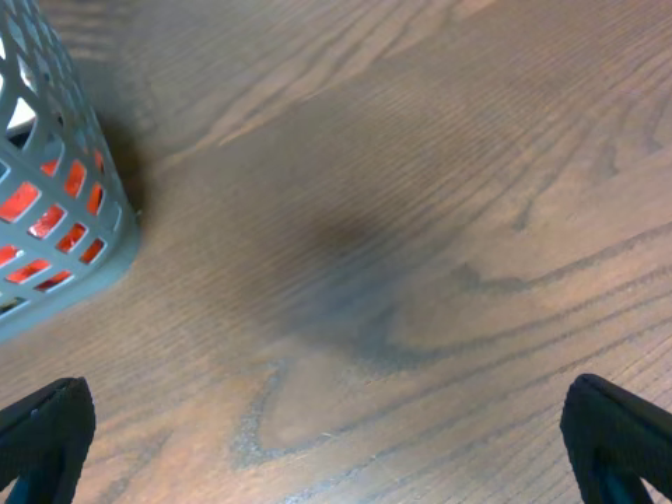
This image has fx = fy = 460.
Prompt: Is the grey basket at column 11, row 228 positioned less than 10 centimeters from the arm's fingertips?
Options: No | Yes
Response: No

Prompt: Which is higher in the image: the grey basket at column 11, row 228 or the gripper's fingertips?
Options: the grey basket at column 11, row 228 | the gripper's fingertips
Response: the grey basket at column 11, row 228

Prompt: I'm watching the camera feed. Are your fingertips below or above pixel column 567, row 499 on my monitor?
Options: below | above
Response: above

